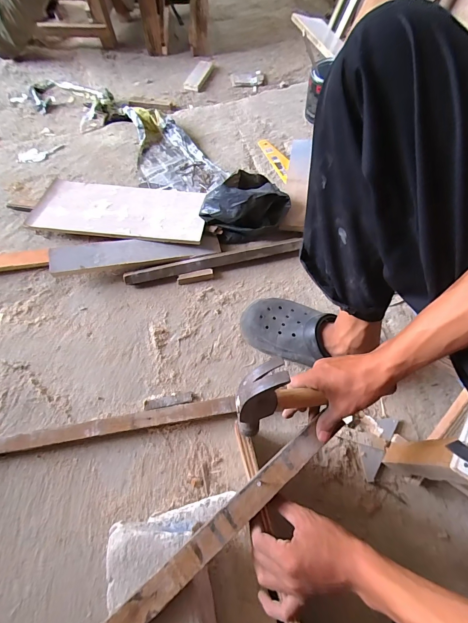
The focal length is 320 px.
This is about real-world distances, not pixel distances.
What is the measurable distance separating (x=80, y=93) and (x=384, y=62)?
3.483 feet

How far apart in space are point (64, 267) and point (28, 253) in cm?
11.2

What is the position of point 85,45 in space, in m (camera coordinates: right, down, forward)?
(-0.498, -0.891, 1.064)

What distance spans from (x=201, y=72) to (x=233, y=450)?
114.9cm

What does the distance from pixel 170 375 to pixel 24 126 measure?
0.903 metres

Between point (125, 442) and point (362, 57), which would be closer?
point (362, 57)

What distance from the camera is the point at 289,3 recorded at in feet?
4.361

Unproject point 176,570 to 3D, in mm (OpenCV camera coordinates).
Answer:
(-65, 292, 356)

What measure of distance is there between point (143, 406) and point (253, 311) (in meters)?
0.272

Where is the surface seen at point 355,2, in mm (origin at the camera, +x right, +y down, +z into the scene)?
(378, -960, 988)

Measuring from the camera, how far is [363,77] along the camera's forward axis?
0.275 meters

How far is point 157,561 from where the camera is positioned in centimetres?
38.0

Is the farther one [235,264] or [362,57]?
[235,264]

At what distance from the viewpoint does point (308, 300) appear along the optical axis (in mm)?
697

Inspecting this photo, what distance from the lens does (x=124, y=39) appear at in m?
1.136

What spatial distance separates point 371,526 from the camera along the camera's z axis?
1.694ft

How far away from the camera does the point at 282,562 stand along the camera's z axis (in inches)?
13.40

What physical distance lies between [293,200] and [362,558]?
688 millimetres

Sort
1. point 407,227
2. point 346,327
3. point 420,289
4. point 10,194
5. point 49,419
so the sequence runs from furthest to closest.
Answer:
point 10,194 > point 49,419 > point 346,327 > point 420,289 > point 407,227

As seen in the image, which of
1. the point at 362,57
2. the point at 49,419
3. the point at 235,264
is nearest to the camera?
the point at 362,57

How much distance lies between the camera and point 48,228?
70.5 centimetres

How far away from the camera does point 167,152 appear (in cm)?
86.4

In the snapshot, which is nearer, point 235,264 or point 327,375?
point 327,375
